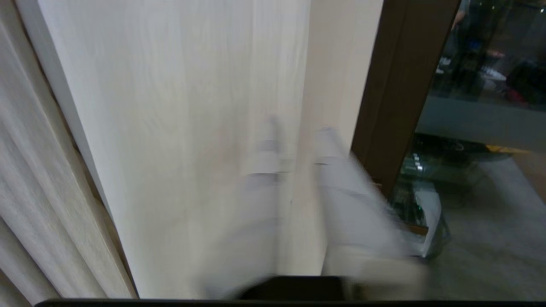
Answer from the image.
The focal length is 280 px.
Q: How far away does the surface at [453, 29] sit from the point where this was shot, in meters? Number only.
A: 0.405
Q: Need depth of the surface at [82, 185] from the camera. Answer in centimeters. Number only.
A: 41.6
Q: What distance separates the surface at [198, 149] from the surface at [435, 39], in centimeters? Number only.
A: 38.7
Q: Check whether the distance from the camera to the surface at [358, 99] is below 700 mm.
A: Yes
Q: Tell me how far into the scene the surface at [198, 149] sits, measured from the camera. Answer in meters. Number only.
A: 0.389
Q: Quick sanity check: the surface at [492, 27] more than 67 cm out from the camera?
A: No
